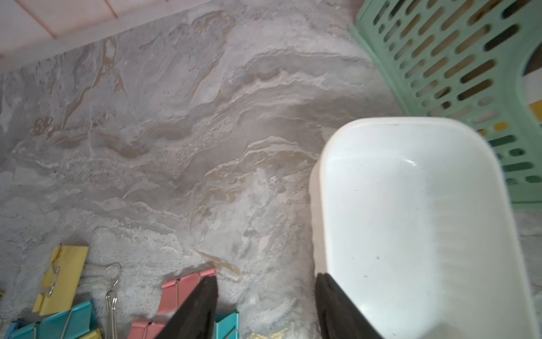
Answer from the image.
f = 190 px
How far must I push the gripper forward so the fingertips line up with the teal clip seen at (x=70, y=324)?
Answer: about 2.9 cm
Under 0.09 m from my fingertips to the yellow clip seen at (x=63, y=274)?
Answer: nope
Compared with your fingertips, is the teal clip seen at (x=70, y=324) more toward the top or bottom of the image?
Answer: bottom
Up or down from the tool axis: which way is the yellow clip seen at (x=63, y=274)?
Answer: down
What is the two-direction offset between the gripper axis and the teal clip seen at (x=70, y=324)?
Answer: left 17.1 cm and down 9.6 cm
